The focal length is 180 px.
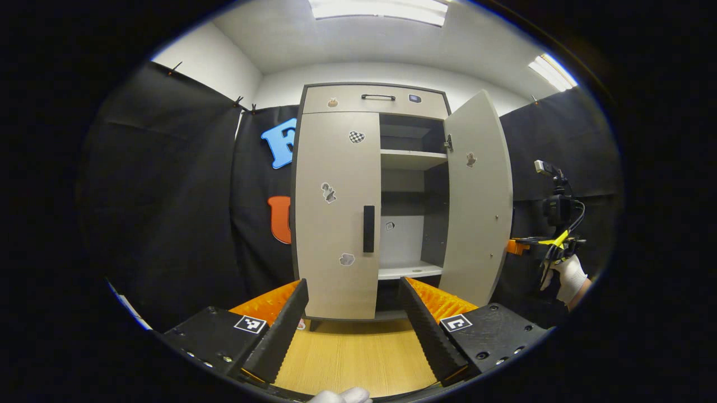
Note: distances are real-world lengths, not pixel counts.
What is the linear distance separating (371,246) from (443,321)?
0.421 m

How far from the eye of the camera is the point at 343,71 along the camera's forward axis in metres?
1.213

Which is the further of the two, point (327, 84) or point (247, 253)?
point (247, 253)

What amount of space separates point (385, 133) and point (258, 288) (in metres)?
1.204

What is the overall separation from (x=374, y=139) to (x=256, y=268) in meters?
0.995

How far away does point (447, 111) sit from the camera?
1.620 feet

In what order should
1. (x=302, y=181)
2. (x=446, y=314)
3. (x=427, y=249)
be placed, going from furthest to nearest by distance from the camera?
(x=427, y=249) > (x=302, y=181) > (x=446, y=314)

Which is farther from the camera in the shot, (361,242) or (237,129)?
(237,129)

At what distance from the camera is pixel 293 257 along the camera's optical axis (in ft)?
1.605

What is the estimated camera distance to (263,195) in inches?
34.91

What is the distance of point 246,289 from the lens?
0.838 metres

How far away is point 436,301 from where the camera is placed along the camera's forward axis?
0.099 m

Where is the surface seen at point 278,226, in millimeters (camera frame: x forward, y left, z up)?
(900, 420, -132)

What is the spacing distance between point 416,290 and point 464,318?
0.056 metres

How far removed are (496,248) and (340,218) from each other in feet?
1.315

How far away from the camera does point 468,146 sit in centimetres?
37.5

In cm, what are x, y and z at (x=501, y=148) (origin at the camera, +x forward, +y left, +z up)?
(25.0, -28.9, 12.8)

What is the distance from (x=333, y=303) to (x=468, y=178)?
23.23 inches

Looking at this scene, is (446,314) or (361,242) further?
(361,242)

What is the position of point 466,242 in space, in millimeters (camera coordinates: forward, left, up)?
(402, -293, -112)

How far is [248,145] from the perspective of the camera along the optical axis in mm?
868

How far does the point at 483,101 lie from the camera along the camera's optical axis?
10.30 inches

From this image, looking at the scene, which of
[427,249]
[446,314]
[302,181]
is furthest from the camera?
[427,249]
